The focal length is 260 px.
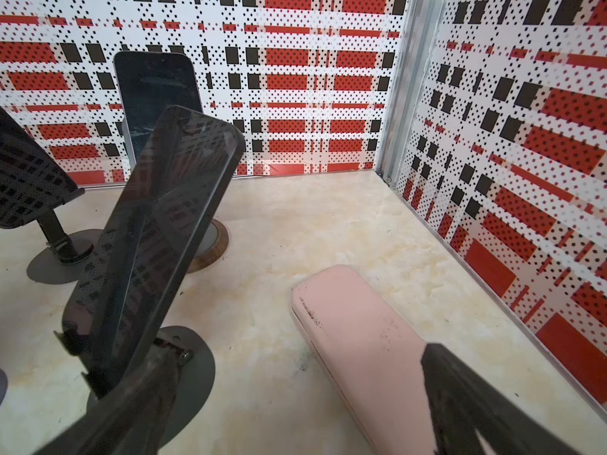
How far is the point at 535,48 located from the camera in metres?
0.263

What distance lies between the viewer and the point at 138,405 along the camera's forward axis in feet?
0.243

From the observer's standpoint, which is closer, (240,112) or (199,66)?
(199,66)

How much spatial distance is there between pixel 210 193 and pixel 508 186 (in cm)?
34.3

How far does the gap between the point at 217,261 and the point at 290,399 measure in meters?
0.157

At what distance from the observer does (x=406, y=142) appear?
0.478m

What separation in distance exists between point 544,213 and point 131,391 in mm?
368

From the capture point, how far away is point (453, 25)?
14.00 inches

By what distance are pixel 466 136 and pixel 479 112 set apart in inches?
1.26

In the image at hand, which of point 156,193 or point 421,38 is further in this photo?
point 421,38

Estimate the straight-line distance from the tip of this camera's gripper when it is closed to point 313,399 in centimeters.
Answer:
11.7

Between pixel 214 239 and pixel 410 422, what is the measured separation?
0.245m

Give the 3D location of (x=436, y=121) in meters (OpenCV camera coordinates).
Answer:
(0.213, -0.158, 0.407)

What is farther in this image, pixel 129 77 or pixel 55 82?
pixel 55 82

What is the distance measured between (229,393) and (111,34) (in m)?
0.452

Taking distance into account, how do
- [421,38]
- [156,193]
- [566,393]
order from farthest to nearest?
1. [421,38]
2. [566,393]
3. [156,193]

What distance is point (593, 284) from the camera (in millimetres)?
239

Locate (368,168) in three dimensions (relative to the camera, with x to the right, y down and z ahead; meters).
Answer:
(0.137, -0.115, 0.533)

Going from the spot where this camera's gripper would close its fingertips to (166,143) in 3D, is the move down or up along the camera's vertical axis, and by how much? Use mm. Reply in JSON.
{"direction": "up", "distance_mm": 96}

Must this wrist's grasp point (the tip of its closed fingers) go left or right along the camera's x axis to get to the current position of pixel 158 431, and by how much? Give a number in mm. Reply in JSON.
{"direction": "left", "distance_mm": 45}

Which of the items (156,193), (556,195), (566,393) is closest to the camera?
(156,193)

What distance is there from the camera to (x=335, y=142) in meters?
0.491

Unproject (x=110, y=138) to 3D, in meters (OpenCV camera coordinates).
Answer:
(-0.328, -0.143, 0.424)

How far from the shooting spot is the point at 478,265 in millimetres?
358

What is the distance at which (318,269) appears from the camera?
0.286 metres

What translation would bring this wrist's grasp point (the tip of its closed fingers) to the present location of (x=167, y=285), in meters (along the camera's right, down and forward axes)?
(-0.066, -0.021, 0.033)

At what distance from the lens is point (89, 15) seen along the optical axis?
1.077 ft
